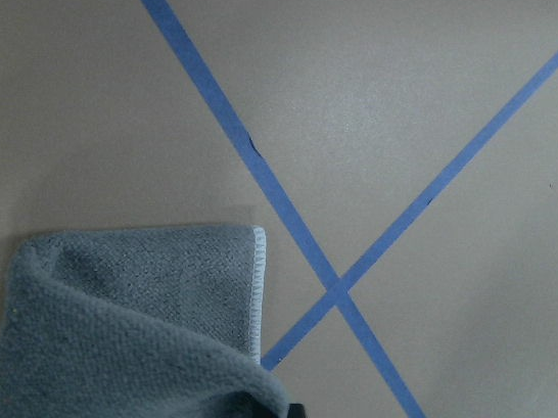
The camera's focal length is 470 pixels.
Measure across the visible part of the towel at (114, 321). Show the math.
Physical size ≈ 11.5 cm
Endpoints: (3, 321), (260, 321)
Apparent size = 260 - 3 = 257 px
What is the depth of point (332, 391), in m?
0.271
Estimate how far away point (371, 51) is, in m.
0.264
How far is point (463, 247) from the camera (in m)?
0.309
